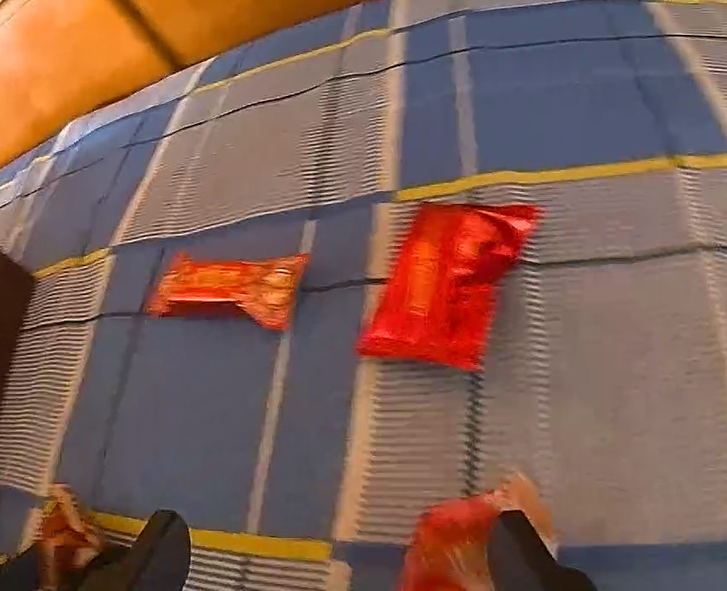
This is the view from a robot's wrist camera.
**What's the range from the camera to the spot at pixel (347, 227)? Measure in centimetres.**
24 cm

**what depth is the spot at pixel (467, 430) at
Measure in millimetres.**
169 mm

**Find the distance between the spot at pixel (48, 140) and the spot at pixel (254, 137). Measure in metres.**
0.33 m

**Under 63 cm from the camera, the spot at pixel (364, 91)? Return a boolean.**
true

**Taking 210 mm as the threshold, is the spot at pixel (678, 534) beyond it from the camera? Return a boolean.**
false

